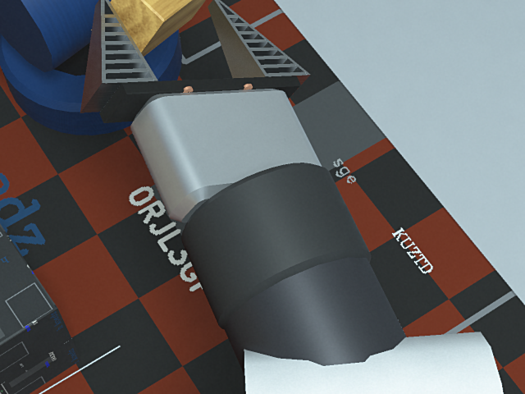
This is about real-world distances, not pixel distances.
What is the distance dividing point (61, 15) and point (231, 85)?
0.514 feet

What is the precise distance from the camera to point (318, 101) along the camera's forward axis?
75.2 centimetres

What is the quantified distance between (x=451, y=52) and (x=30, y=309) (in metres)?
1.007

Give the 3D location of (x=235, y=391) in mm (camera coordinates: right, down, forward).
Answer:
(-15, 109, 662)

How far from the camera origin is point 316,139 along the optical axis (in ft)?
2.424

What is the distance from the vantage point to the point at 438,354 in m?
0.453

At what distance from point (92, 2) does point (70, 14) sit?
0.049 ft

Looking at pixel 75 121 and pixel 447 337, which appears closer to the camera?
pixel 447 337

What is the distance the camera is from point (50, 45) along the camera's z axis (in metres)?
0.648

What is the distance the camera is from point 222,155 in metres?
0.497

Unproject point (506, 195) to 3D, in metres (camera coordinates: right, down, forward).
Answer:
(0.292, -0.001, 1.414)

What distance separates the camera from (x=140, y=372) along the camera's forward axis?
2.195 ft

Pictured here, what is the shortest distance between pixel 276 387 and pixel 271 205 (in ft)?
0.243

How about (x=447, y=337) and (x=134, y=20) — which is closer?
(x=447, y=337)

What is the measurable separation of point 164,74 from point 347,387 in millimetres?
338

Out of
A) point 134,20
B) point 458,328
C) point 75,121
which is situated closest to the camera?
point 134,20

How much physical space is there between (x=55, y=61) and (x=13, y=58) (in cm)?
7.9

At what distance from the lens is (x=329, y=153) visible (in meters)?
0.734

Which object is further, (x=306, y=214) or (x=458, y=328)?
(x=458, y=328)

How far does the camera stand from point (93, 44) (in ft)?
1.684

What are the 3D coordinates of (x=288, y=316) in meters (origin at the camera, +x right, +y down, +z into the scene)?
(0.010, 0.047, 0.460)

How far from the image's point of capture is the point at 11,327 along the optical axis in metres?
0.602

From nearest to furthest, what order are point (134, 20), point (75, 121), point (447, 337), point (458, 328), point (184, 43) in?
point (447, 337) < point (134, 20) < point (458, 328) < point (75, 121) < point (184, 43)
